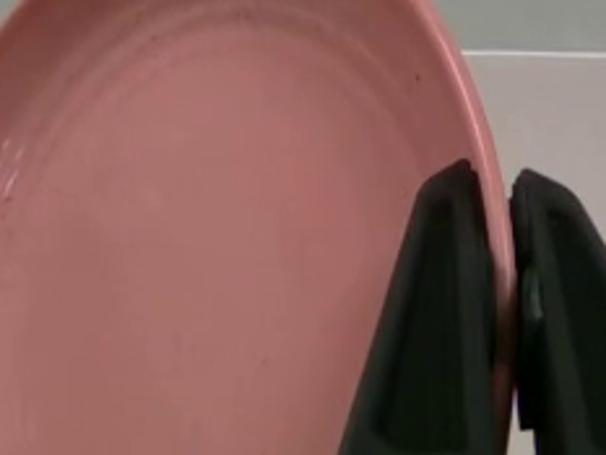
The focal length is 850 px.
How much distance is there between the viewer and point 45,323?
0.193 metres

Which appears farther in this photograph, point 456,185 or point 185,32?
point 185,32

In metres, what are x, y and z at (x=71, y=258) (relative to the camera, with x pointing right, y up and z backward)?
(-0.048, -0.007, -0.190)

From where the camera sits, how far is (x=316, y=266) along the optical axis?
0.489 feet

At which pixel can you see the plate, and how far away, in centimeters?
(154, 271), 17.6 centimeters

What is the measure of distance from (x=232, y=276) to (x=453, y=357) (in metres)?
0.081

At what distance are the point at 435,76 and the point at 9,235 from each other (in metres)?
0.115

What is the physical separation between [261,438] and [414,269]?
6.8cm

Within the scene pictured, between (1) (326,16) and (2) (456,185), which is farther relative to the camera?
(1) (326,16)

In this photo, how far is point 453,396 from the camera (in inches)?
3.24

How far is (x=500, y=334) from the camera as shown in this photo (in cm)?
9.9

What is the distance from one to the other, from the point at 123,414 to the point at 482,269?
0.102 m

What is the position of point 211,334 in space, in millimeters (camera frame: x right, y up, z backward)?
(-17, -20, -165)

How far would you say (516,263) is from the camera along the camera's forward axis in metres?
0.104

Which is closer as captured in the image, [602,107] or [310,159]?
[310,159]

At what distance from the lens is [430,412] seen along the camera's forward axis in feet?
0.267

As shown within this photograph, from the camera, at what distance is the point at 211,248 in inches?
6.57

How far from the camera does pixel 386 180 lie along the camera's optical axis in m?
0.137
